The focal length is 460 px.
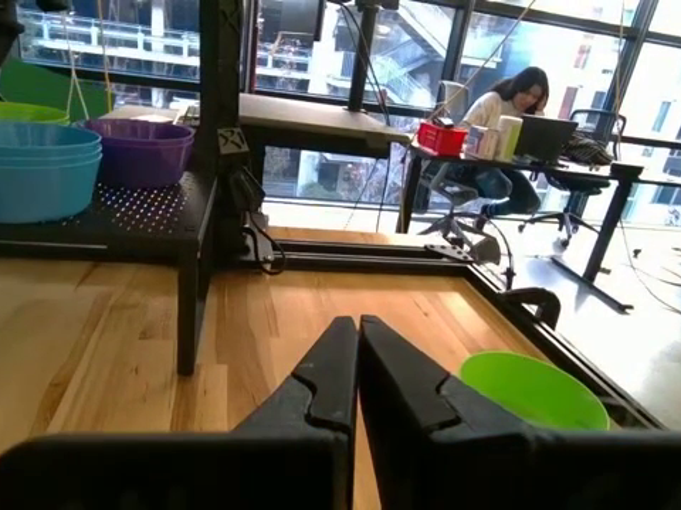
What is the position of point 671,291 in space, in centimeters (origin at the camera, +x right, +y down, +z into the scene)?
(232.7, 25.5, 332.3)

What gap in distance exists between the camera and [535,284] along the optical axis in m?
3.114

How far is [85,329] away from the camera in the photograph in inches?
17.72

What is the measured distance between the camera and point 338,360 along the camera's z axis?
0.261 feet

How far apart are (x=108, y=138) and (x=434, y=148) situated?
81.82 inches

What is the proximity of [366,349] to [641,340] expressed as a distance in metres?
2.993

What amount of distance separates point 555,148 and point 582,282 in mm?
1108

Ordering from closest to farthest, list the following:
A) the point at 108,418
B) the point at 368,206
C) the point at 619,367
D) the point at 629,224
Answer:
the point at 108,418, the point at 619,367, the point at 368,206, the point at 629,224

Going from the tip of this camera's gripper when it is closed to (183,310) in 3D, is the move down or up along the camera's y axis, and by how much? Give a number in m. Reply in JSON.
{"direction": "down", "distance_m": 0.029}

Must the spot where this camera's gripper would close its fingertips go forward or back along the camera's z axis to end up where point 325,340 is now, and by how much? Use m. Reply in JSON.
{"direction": "back", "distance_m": 0.020}

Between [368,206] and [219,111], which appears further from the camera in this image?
[368,206]

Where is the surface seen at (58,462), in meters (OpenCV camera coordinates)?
(-0.021, 0.016, 0.033)

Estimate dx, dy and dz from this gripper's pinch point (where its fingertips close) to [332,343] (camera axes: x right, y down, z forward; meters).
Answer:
(-0.006, -0.002, -0.022)

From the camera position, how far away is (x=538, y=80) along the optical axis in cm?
264.9

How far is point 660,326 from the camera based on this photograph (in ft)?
9.070

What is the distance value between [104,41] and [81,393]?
10.949ft

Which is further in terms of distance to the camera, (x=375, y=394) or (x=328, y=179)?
(x=328, y=179)

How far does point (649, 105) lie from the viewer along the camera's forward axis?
3947 mm

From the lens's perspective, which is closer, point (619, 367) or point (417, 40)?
point (619, 367)

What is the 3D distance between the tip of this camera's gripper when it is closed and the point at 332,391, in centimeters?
4.2

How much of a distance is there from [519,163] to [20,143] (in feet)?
7.943

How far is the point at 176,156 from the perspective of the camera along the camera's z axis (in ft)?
1.517

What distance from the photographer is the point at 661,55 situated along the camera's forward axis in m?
3.803

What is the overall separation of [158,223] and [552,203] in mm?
3860

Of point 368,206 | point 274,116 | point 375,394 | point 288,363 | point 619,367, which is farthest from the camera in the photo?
point 368,206

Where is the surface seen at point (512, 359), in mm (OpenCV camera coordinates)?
(162, 98, 439)

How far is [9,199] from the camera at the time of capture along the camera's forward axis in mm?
313
